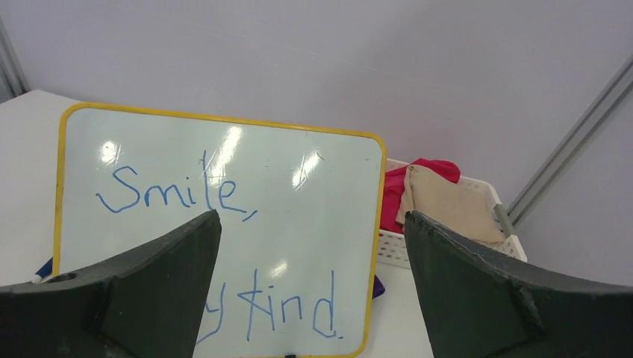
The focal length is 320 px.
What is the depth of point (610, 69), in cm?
53.5
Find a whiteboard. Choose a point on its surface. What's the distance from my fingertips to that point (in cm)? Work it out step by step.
Where the fingertips would meet: at (311, 216), depth ≈ 15.0 cm
Whiteboard: at (157, 165), depth ≈ 33.8 cm
Forward = object depth - fingertip depth = 33.8 - 15.0 = 18.8 cm
Right of the fingertips ≈ -16.4 cm
Down from the fingertips ≈ -3.2 cm
Straight-line distance = √(forward² + right² + down²) = √(18.8² + (-16.4)² + (-3.2)²) = 25.2 cm
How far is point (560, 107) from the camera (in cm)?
58.3
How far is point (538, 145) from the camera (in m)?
0.632
